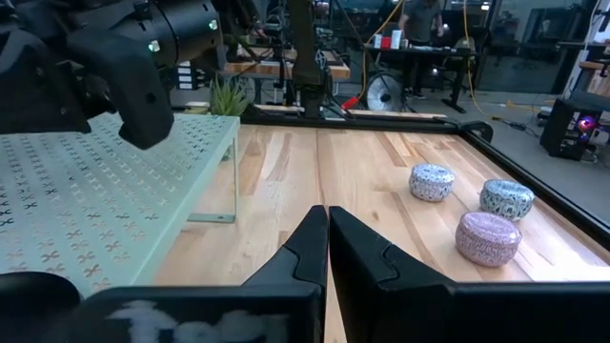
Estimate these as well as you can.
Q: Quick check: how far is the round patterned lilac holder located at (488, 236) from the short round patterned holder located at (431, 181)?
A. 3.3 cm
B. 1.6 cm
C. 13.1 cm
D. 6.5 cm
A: C
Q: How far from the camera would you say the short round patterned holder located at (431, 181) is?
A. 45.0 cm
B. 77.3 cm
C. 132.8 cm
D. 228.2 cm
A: A
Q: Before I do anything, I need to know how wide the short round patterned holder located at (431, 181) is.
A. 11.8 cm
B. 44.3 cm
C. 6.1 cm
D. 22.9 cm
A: C
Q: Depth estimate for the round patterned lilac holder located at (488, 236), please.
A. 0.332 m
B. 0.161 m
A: A
